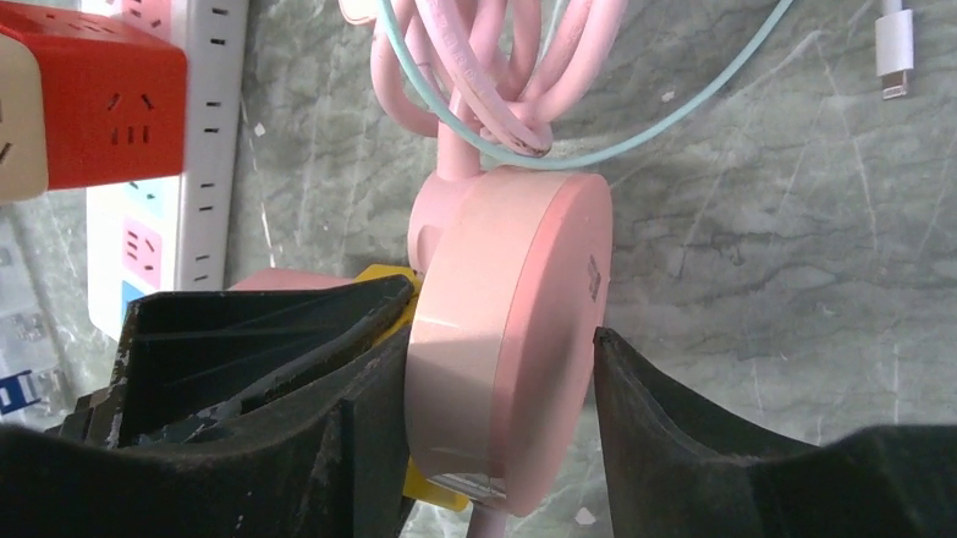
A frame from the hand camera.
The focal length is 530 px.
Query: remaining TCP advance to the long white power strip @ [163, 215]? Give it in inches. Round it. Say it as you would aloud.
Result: Four inches.
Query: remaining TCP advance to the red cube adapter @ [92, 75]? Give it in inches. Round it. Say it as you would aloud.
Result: Four inches.
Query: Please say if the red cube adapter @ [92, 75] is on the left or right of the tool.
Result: Left.
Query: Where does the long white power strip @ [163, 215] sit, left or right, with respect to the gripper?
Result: Left.
